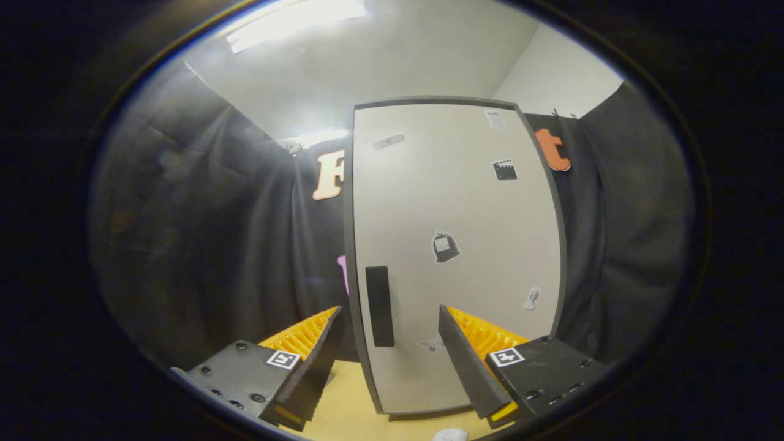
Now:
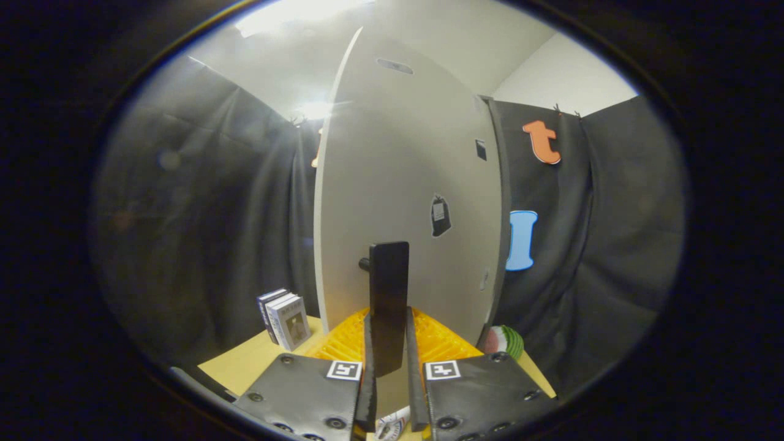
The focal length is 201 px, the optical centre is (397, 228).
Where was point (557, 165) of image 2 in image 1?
[568, 172]
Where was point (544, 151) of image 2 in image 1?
[554, 159]
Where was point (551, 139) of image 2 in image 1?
[558, 146]
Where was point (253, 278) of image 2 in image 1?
[260, 321]
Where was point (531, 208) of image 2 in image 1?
hidden
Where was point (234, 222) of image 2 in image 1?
[232, 258]
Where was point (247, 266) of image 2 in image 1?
[252, 307]
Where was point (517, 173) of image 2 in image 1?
hidden
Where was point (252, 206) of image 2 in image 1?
[252, 240]
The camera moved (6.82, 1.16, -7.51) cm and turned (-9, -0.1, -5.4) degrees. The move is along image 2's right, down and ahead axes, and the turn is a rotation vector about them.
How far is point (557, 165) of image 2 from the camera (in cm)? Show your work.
Same point in image 1: (568, 172)
Lens distortion: too large to triangulate
Depth by eye ≈ 69.6 cm
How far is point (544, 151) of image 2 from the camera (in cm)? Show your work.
Same point in image 1: (554, 159)
Lens distortion: too large to triangulate
Depth by eye ≈ 70.4 cm
